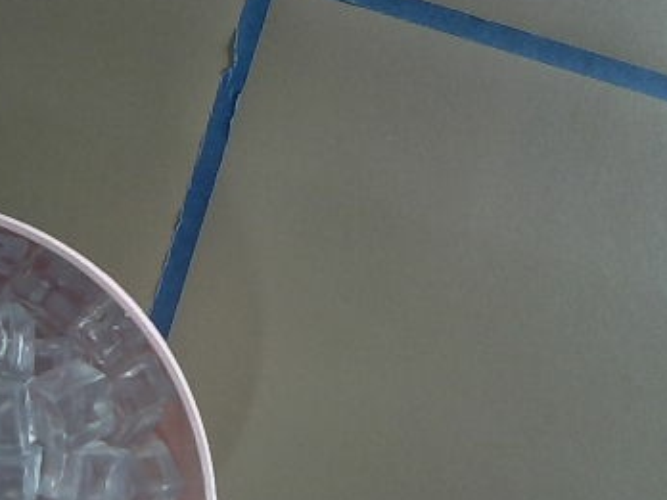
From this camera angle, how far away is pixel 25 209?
0.362 metres

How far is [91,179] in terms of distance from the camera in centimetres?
36.2

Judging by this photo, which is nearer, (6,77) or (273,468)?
(6,77)

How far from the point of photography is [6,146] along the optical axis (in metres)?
0.358

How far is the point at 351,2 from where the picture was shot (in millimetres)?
362

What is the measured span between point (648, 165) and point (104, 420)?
0.241 metres

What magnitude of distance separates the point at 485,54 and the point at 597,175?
6.9cm

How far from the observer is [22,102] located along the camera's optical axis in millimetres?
357

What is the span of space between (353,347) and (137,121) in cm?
13.1

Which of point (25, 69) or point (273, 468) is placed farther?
point (273, 468)

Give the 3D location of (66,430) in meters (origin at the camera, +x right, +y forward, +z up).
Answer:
(-0.094, 0.312, -0.064)

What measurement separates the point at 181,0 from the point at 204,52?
0.91 inches

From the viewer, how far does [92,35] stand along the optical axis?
14.01 inches

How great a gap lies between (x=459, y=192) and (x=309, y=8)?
0.098 m

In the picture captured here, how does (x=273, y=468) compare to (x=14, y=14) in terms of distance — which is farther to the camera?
(x=273, y=468)

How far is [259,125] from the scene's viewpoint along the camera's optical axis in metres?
0.364

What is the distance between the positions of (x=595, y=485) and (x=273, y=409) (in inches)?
5.52

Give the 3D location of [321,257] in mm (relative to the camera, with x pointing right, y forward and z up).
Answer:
(-5, 371, -3)

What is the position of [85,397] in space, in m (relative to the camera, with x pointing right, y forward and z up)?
(-0.087, 0.309, -0.052)

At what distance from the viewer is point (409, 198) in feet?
1.219

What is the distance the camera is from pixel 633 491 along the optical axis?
1.281 feet
